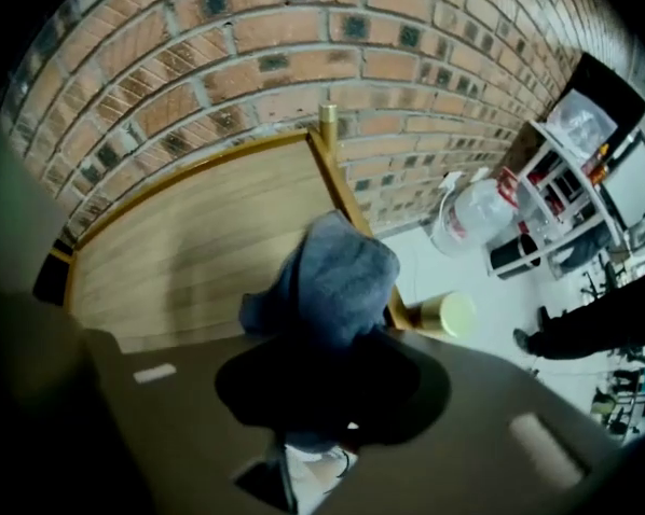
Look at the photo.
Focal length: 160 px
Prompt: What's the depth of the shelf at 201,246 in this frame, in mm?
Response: 135 millimetres

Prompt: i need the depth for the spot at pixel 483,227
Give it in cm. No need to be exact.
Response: 48 centimetres

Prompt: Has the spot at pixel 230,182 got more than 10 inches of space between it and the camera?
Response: no

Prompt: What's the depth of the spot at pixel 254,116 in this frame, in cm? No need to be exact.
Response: 20 centimetres

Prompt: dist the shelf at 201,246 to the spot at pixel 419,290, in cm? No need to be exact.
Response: 87 centimetres

